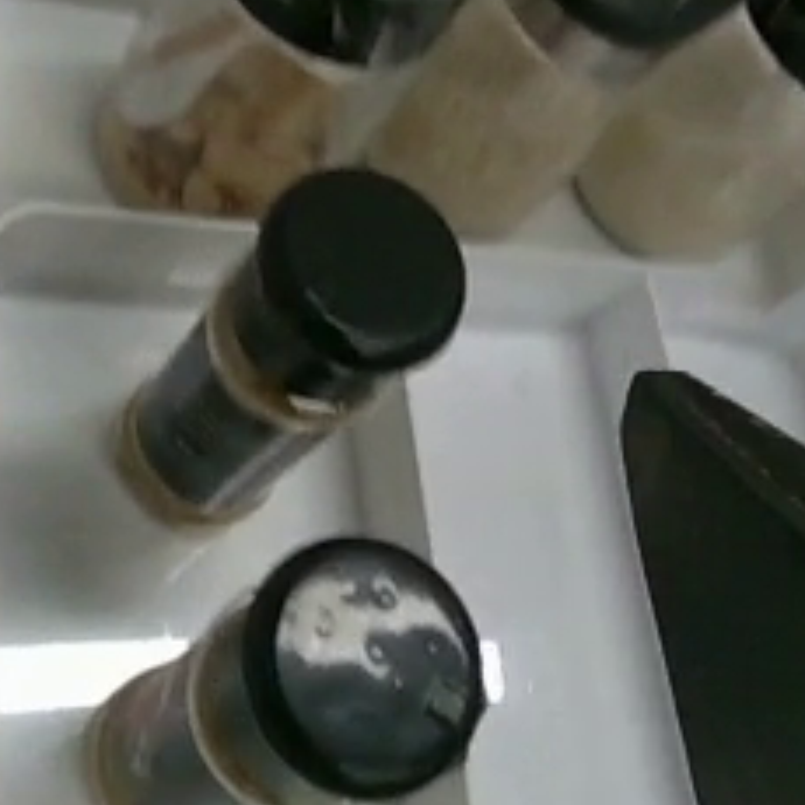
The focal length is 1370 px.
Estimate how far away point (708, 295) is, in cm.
41.1
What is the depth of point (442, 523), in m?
0.35
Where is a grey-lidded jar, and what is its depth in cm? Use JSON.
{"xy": [327, 694], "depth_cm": 20.6}
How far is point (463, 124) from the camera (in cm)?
36.2
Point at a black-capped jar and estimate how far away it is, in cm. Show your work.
Pixel: (344, 299)
Edges: (225, 282), (342, 421)
Size in the image = sqrt((342 - 225)^2 + (421 - 282)^2) = 182 px
Actual size ≈ 3.5 cm
Distance = focal length * actual size / size in the image = 1370 * 3.5 / 182 = 26.3 cm
